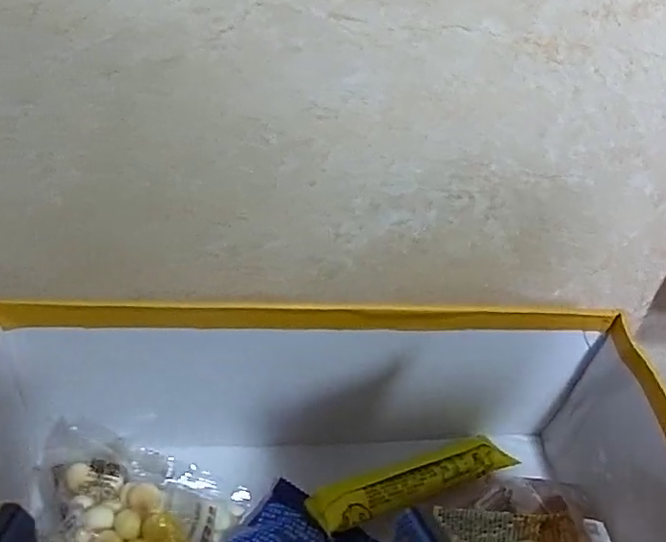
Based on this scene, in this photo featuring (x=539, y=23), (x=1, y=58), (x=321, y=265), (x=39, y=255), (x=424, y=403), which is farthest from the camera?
(x=424, y=403)

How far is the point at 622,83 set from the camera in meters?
0.246

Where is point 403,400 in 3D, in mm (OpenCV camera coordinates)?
(40, 69, 316)

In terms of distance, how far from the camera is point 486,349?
0.979ft

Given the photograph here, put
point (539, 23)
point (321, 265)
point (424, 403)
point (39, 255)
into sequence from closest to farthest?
point (539, 23) → point (39, 255) → point (321, 265) → point (424, 403)

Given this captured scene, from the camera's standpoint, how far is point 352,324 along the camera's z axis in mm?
269

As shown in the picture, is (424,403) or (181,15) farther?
(424,403)

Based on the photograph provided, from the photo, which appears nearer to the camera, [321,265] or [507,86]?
[507,86]

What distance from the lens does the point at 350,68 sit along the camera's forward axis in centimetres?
22.3

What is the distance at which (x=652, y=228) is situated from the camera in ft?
1.017

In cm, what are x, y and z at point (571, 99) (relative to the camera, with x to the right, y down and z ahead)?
(11.1, -7.9, 24.8)

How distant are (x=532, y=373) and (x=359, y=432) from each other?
106mm

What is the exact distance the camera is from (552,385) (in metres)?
0.334

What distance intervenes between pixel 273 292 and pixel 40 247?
4.48 inches

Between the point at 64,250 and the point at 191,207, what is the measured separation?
2.46 inches

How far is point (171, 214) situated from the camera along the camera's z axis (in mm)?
250

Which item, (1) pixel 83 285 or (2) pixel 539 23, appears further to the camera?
(1) pixel 83 285

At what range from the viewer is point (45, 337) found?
238 mm

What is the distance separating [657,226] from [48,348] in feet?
1.093

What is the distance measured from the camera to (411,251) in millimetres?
290

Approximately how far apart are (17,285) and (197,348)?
0.094m

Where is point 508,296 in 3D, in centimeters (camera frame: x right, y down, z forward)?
(10.0, 1.2, 32.5)

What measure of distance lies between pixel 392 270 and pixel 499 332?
0.206 feet
